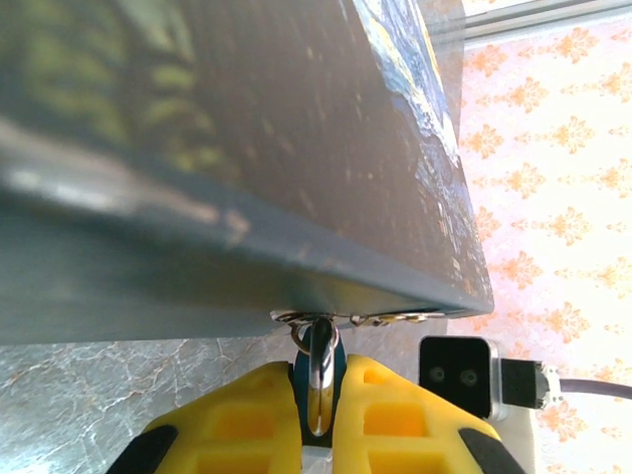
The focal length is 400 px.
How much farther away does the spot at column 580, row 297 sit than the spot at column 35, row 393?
Roughly 0.468 m
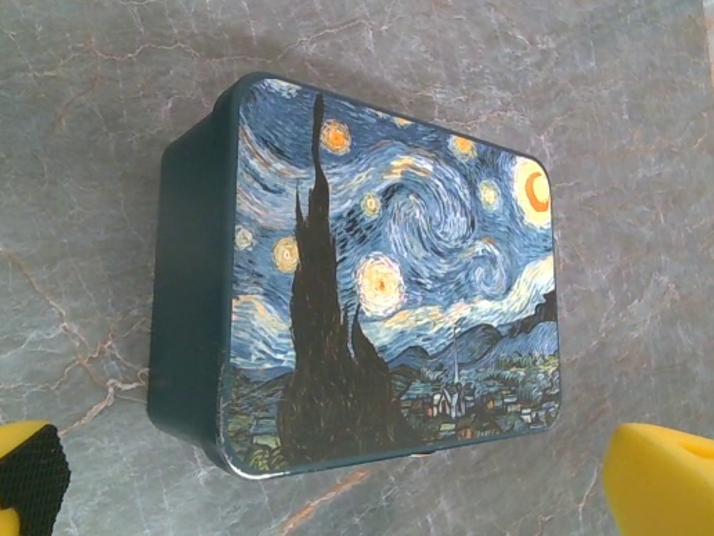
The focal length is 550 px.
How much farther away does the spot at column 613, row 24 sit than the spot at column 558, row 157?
Roughly 0.084 m
